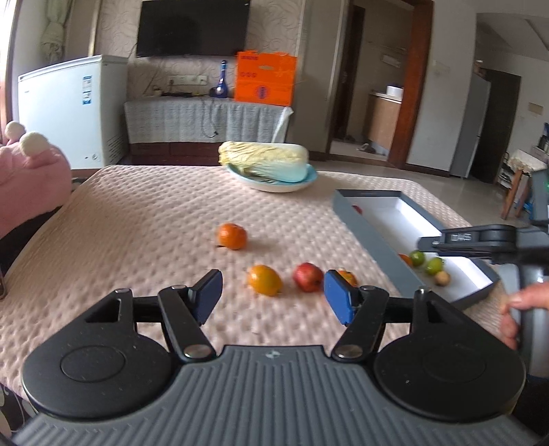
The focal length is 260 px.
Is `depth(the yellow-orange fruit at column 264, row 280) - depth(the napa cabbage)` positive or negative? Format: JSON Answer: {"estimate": "negative"}
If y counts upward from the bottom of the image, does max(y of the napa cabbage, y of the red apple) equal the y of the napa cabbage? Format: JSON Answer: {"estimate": "yes"}
